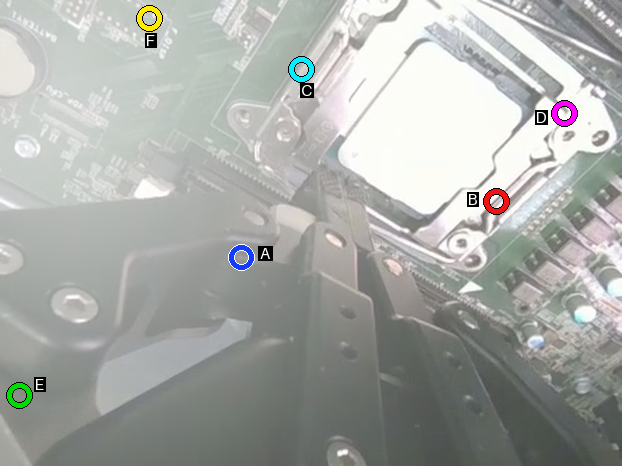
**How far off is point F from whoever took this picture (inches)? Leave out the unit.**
5.7

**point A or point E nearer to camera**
point E

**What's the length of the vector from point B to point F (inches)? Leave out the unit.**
4.7

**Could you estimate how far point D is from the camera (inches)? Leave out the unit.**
6.1

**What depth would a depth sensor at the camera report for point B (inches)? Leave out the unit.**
6.8

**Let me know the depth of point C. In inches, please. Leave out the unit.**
5.9

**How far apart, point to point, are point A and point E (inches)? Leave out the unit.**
1.9

